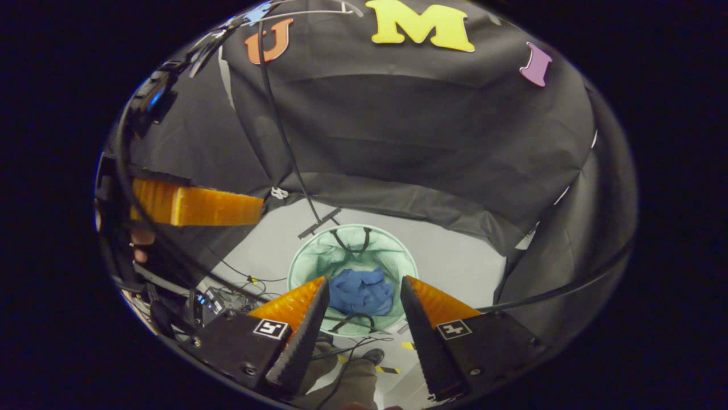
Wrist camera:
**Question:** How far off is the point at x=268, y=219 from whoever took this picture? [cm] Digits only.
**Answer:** 115.8

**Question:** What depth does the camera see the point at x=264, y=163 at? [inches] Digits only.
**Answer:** 33.5

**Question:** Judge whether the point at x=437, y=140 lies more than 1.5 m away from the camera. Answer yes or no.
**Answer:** no

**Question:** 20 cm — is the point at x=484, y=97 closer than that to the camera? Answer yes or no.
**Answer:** no

